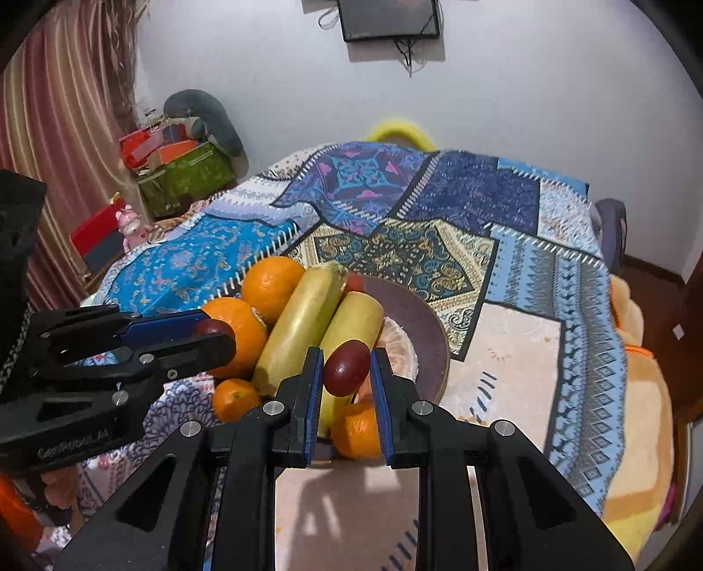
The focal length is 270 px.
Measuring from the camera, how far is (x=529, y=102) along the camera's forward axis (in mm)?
709

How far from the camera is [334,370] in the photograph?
4.55 inches

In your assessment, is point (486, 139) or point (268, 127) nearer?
point (486, 139)

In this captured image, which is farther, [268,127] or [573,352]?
[268,127]

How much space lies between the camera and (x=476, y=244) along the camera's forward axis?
0.303 meters

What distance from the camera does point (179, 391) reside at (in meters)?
0.203

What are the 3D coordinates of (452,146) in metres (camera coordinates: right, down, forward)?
(0.484, -0.643, 1.009)

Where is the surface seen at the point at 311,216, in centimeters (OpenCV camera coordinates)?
(-4.3, -10.2, 36.0)

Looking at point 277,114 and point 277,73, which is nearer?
point 277,73

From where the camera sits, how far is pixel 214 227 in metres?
0.394

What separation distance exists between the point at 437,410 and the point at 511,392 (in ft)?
0.473

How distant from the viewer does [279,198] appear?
0.426 m

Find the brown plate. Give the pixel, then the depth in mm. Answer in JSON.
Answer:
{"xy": [422, 321], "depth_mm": 224}

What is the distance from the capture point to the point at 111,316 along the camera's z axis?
4.67 inches

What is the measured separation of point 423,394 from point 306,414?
0.115 meters

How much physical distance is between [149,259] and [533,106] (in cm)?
134.4

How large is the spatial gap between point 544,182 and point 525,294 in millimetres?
247

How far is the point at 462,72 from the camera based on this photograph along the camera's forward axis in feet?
2.460
